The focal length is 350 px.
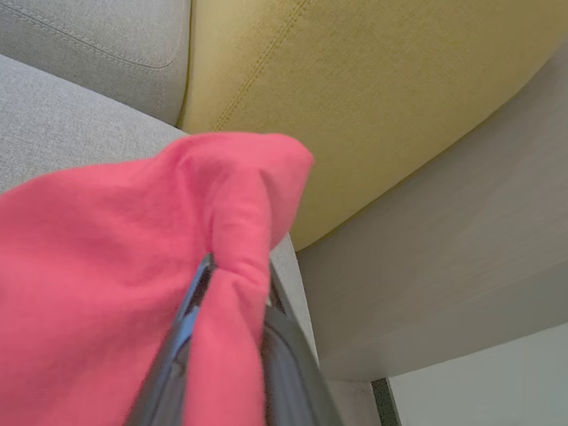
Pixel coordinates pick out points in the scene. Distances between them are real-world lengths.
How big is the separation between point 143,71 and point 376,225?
0.393 m

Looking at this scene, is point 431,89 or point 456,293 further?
point 456,293

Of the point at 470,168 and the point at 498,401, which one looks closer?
the point at 470,168

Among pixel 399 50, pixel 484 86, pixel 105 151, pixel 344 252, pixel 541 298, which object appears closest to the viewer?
pixel 105 151

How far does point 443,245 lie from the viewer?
18.99 inches

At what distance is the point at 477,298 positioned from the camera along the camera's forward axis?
438mm

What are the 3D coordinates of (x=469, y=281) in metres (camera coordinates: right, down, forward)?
(0.219, 0.082, 0.448)

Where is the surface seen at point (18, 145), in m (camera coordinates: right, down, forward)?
(-0.165, -0.043, 0.199)

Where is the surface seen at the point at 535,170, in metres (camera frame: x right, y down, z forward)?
(0.273, -0.045, 0.424)

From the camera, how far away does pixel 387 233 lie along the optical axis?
21.54 inches

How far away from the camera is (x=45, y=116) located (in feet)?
0.755

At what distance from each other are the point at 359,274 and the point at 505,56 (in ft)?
1.073

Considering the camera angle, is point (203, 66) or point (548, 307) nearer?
point (203, 66)

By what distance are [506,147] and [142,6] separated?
0.485 meters

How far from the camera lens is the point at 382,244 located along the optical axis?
55.1cm

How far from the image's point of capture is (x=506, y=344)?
24.89 inches

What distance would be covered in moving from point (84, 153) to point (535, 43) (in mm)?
445

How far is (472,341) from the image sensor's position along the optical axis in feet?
1.954

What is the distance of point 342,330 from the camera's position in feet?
1.876

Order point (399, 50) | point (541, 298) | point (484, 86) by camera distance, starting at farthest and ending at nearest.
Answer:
point (541, 298) > point (484, 86) > point (399, 50)

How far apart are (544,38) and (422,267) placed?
281mm

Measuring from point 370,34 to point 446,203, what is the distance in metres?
0.246

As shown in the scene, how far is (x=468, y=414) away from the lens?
65.4cm
